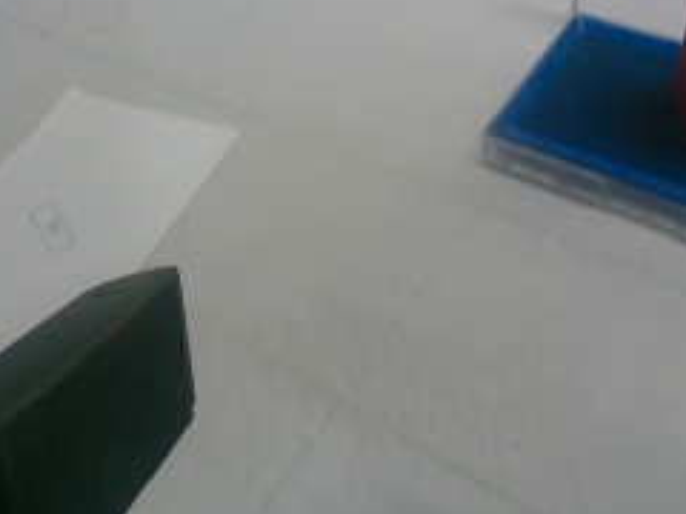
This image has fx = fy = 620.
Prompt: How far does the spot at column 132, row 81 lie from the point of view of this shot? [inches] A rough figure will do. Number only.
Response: 13

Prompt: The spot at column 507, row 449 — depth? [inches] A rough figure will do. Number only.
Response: 7

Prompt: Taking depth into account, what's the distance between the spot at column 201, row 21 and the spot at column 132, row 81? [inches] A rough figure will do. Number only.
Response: 2

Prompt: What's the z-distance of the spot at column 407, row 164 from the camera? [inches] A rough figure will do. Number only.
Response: 10

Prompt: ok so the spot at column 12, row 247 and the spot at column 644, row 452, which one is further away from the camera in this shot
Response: spot at column 12, row 247

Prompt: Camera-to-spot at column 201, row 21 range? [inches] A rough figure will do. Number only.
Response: 14

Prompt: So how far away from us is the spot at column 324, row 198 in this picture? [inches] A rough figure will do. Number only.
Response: 10

